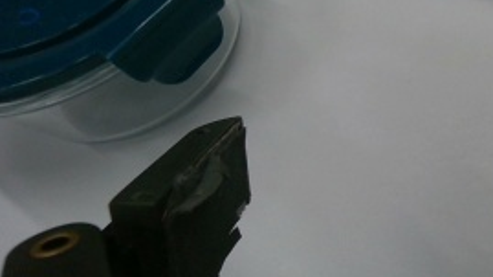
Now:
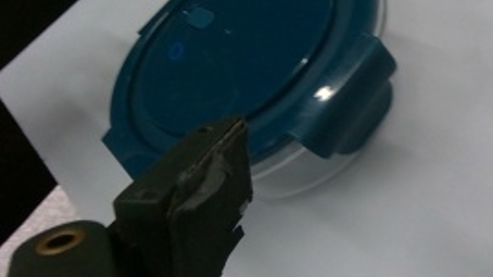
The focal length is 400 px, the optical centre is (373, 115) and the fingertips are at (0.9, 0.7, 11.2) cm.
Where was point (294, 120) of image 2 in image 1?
[106, 40]
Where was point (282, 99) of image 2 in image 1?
[98, 22]
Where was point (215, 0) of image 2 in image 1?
out of view
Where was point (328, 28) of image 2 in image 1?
out of view
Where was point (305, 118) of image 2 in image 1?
[118, 38]
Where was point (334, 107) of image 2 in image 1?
[149, 29]
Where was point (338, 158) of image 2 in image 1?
[161, 90]
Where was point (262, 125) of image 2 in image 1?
[73, 45]
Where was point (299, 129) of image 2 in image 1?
[111, 48]
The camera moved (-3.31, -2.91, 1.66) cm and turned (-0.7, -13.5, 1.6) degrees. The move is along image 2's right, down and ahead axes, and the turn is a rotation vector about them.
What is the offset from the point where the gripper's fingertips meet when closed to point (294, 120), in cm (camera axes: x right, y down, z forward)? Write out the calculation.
Match in image 1: (106, 40)
Lens distortion: small
Without the rotation = (106, 40) rotated by (0.7, 13.5, -1.6) degrees = (224, 49)
Parallax in y = 49 − 120 = -71 px
Pixels from centre = 49 − 115 = -66 px
Depth = (focal length × move down − pixels from centre × move ahead) / parallax = (400 × (-2.91) − (-66) × 1.66) / (-71) = (-1164 − (-109.56)) / (-71) = -1054.44 / (-71) = 14.9 cm
Right of the camera = (x − centre x) × depth / focal length = (294 − 373) × 14.9 / 400 = -2.9 cm
Down from the camera = (y − centre y) × depth / focal length = (120 − 115) × 14.9 / 400 = 0.2 cm
From the fingertips = (right, down, depth) − fingertips = (-2.9, 0.2, 14.9) − (0.9, 0.7, 11.2) = (-3.8, -0.5, 3.7) cm
Would closing now pinch that exact spot? no
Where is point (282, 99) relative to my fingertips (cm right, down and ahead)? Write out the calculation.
Match in image 1: (98, 22)
Lens distortion: small
Without the rotation = (98, 22) rotated by (0.7, 13.5, -1.6) degrees = (217, 34)
Parallax in x = 217 − 282 = -65 px
Pixels from centre = 217 − 373 = -156 px
Depth = (focal length × move right − pixels from centre × move ahead) / parallax = (400 × (-3.31) − (-156) × 1.66) / (-65) = (-1324 − (-258.96)) / (-65) = -1065.04 / (-65) = 16.4 cm
Right of the camera = (x − centre x) × depth / focal length = (282 − 373) × 16.4 / 400 = -3.7 cm
Down from the camera = (y − centre y) × depth / focal length = (99 − 115) × 16.4 / 400 = -0.7 cm
From the fingertips = (right, down, depth) − fingertips = (-3.7, -0.7, 16.4) − (0.9, 0.7, 11.2) = (-4.6, -1.4, 5.2) cm
Would closing now pinch that exact spot? no
